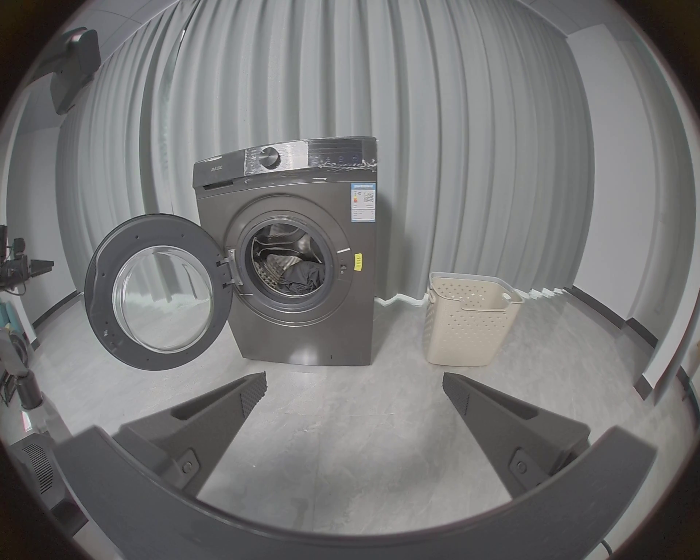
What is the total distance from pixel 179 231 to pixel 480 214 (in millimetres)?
1483

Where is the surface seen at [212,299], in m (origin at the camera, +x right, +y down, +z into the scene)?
(-0.443, 0.065, 0.521)

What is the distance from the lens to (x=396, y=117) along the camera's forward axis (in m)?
0.81

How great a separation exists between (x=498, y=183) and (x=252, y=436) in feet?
5.82

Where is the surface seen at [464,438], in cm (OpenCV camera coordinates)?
(37.6, 52.5, 44.6)

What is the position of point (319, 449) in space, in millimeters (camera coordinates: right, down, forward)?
(-96, 527, 458)

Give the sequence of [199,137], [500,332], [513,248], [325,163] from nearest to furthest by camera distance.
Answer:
[325,163] → [500,332] → [199,137] → [513,248]

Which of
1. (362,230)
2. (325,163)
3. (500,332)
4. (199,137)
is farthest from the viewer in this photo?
(199,137)

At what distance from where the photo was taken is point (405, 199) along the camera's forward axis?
106.0cm

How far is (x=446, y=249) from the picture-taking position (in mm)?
1164

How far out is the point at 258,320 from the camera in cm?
67.7

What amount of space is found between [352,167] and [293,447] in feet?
2.76

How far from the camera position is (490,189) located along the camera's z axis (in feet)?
3.17

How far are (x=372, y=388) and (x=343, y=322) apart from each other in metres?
0.30

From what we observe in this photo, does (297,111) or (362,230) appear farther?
(297,111)

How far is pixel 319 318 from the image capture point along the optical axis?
0.67 m

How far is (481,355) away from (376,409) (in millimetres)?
501

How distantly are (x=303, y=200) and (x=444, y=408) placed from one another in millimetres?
847

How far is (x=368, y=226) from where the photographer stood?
53.2 cm

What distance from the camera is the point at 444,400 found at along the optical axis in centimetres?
59.8

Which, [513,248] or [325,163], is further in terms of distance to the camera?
[513,248]

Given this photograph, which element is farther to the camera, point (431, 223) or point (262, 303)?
point (431, 223)

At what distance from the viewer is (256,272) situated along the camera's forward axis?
677 millimetres
